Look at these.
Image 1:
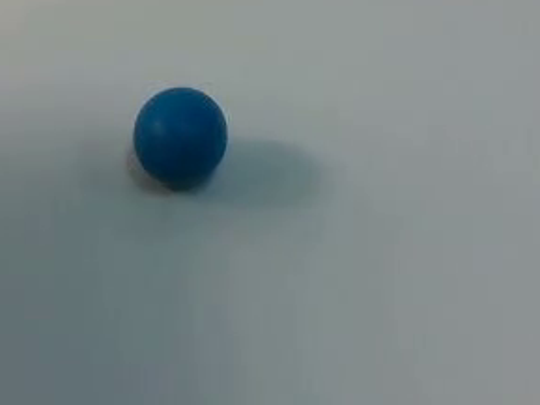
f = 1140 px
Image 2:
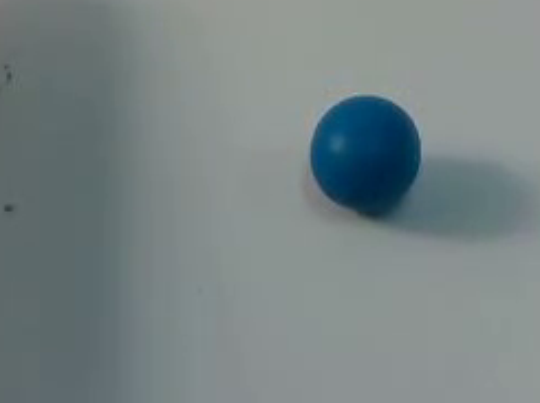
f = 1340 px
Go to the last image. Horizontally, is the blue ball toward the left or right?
Right

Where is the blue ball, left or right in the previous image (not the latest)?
Left

